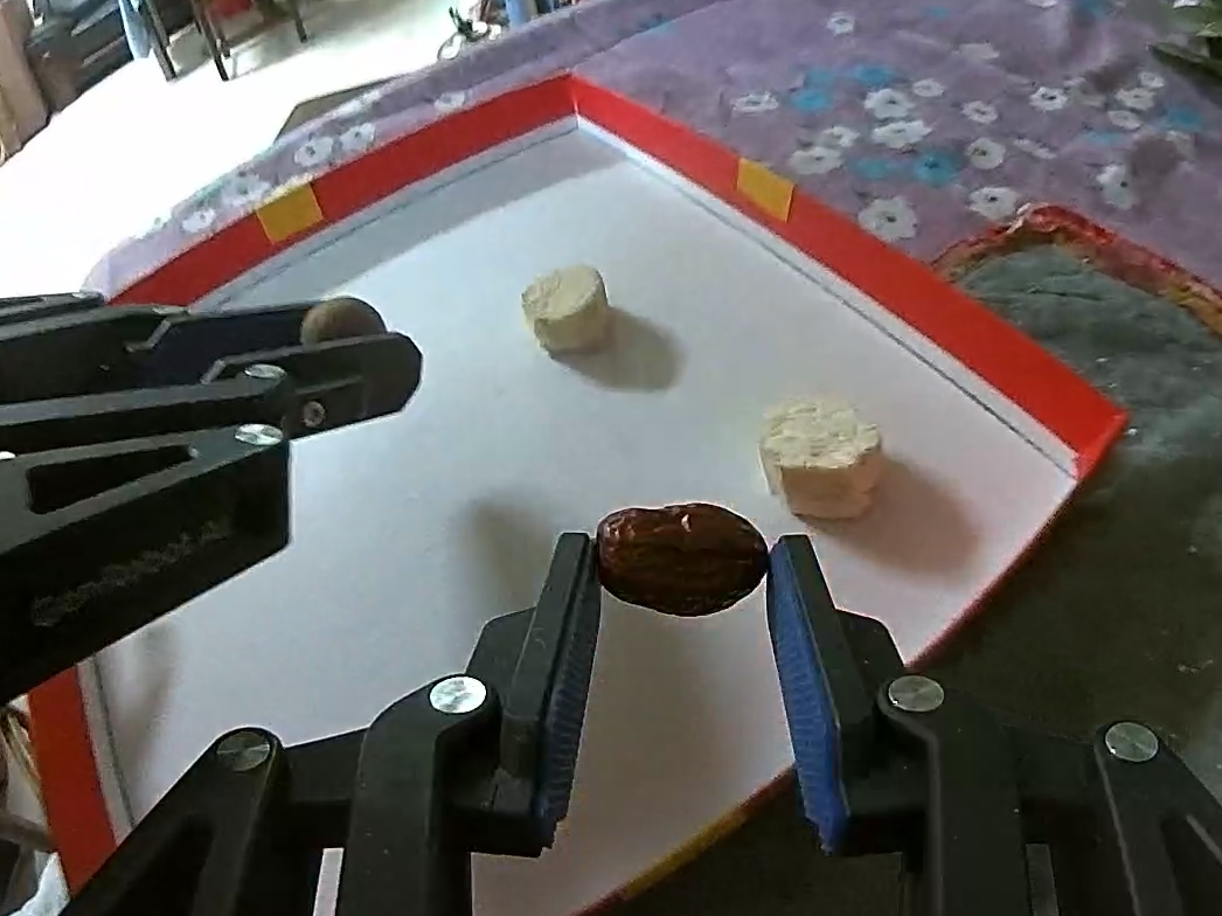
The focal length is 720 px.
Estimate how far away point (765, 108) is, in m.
0.308
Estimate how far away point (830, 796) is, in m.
0.067
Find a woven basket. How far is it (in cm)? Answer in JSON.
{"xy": [1188, 388], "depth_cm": 18.2}
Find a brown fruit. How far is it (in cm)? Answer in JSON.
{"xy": [344, 319], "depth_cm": 15.2}
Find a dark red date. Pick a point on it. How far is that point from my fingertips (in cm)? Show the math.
Where the fingertips would meet: at (677, 574), depth: about 12.9 cm
Dark red date: at (682, 560), depth: about 11.6 cm
Forward = object depth - fingertip depth = 11.6 - 12.9 = -1.3 cm
Right of the fingertips: about 0.1 cm
Down from the fingertips: about -0.6 cm
Total distance = sqrt(forward^2 + right^2 + down^2) = sqrt((-1.3)^2 + 0.1^2 + (-0.6)^2) = 1.4 cm
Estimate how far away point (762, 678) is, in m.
0.141
